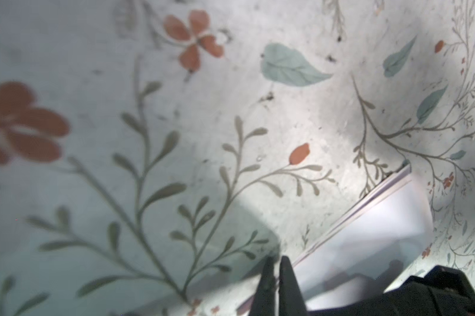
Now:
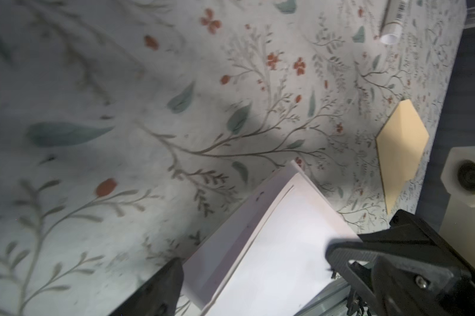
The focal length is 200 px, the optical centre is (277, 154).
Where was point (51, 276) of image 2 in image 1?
[222, 251]
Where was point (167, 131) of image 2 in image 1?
[370, 98]
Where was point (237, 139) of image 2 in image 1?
[418, 131]
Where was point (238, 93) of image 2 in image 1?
[442, 69]
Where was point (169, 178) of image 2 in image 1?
[350, 161]
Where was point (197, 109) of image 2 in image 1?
[403, 78]
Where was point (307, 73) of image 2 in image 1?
out of view
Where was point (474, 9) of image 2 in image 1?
out of view
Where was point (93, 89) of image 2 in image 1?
[333, 15]
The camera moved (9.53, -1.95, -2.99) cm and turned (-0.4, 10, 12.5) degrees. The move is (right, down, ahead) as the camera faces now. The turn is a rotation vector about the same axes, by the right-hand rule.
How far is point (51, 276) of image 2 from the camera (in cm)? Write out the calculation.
In image 1: (222, 251)
Lens distortion: small, but non-square pixels can throw off triangulation
Depth by eye ≈ 10.9 cm
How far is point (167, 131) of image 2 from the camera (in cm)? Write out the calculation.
In image 1: (370, 98)
Lens distortion: small
Corrected for the turn = (370, 98) rotated by (0.4, -10, -12.5) degrees = (317, 86)
Shift in x = 317 − 167 = 150 px
Pixels from centre = 317 − 277 = 40 px
Depth = (focal length × move right − pixels from centre × move ahead) ÷ shift = (200 × 9.53 − 40 × (-2.99)) ÷ 150 = (1906 − (-119.6)) ÷ 150 = 2025.6 ÷ 150 = 13.5 cm
